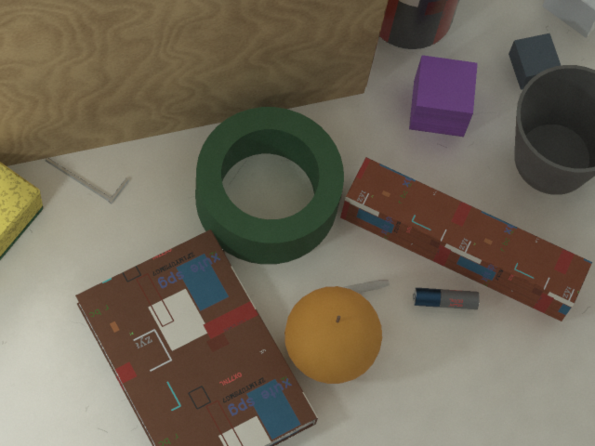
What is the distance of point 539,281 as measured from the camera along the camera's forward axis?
127.9 cm

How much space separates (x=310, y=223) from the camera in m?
1.28

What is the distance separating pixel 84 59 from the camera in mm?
1196

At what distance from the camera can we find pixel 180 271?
50.73 inches

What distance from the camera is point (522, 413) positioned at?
1.29 meters

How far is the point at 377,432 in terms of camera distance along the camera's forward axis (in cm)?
127.4

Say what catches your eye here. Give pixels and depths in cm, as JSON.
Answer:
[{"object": "book", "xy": [195, 351], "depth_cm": 126.6}]

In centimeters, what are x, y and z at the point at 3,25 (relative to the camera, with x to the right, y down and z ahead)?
(-19.7, -13.2, 112.1)

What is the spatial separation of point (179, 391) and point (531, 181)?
33.2 cm

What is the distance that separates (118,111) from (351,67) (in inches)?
7.40

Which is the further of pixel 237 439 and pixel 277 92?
pixel 277 92

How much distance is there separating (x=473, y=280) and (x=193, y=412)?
0.25 metres

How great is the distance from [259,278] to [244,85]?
0.495 feet

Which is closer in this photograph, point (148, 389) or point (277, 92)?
point (148, 389)

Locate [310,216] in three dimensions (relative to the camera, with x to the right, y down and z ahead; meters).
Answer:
(0.010, -0.005, 1.283)

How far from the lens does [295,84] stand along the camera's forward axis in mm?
1327

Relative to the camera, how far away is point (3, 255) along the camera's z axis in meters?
1.30
